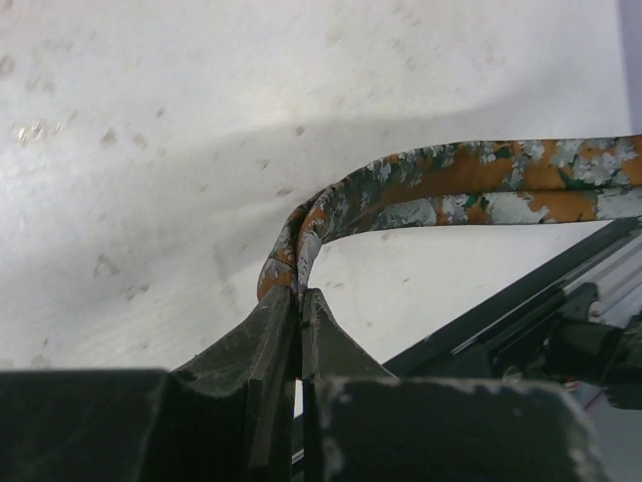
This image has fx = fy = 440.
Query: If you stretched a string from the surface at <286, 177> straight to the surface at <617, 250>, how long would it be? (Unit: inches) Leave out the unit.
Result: 18.9
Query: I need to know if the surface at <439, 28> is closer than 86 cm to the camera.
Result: Yes
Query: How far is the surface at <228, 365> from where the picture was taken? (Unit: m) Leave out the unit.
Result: 0.080
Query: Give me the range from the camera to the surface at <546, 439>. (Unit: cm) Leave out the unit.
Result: 3.0
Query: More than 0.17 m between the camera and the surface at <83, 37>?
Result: Yes
